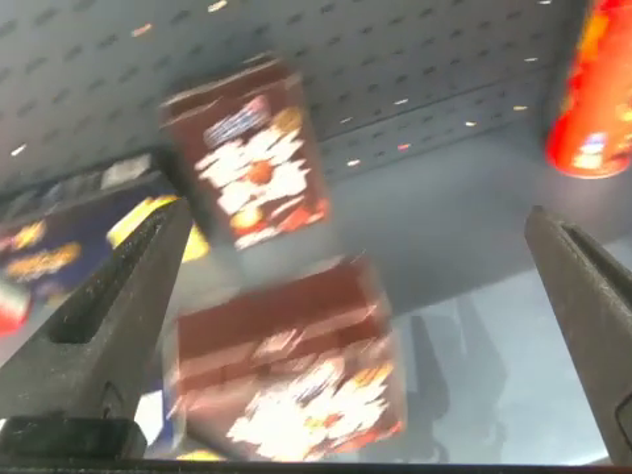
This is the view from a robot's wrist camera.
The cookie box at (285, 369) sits 16.7 centimeters from the camera.
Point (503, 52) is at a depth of 37.2 centimeters.
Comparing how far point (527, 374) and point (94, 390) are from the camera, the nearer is point (94, 390).
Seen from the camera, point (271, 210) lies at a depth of 37.5 centimeters.
